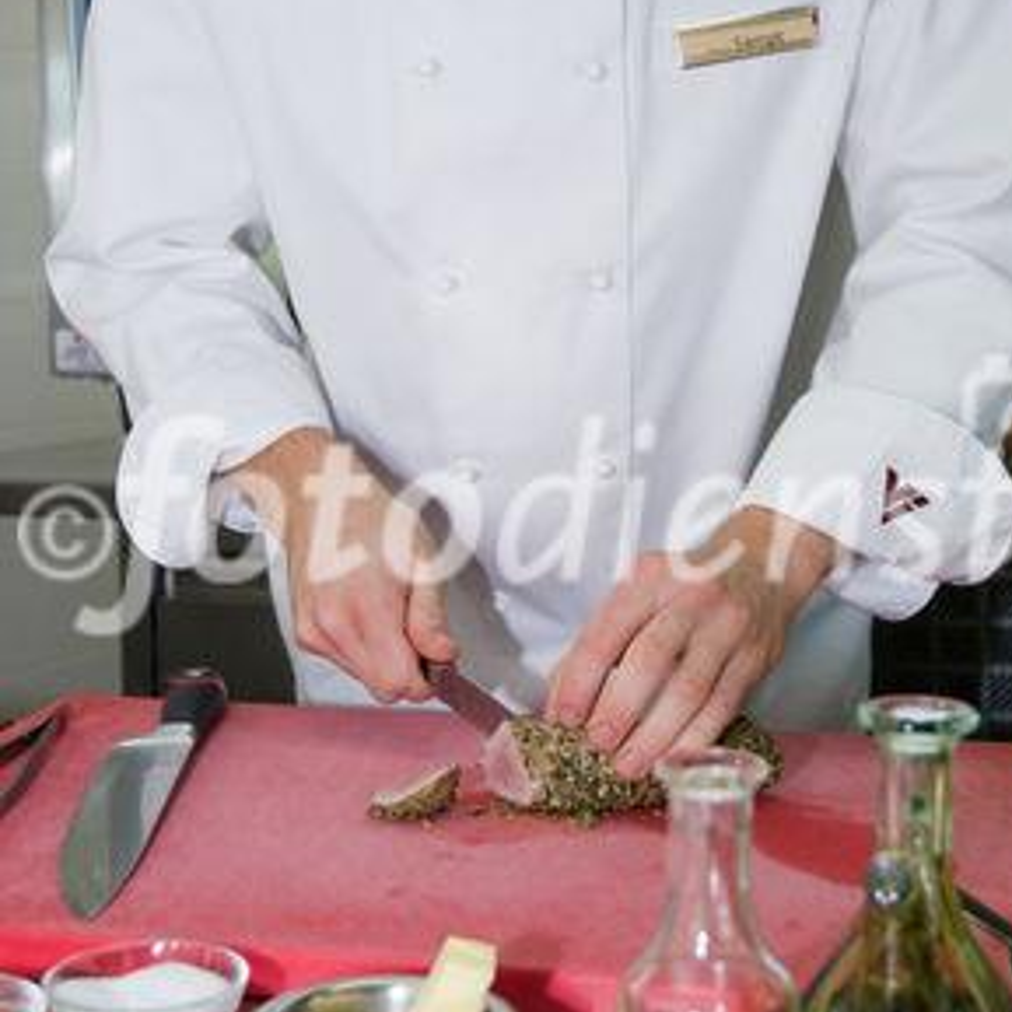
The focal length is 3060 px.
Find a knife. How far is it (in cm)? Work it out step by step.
Location: (134, 793)
Edges: (71, 908), (208, 670)
Size in pixels = √((208 − 71)² + (908 − 670)²) = 275 px
Real size ≈ 13.5 cm
Depth = focal length × real size ÷ size in pixels = 3060 × 13.5 ÷ 275 = 150.2 cm
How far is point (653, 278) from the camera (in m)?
1.711
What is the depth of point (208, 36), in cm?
176.5
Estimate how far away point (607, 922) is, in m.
1.333
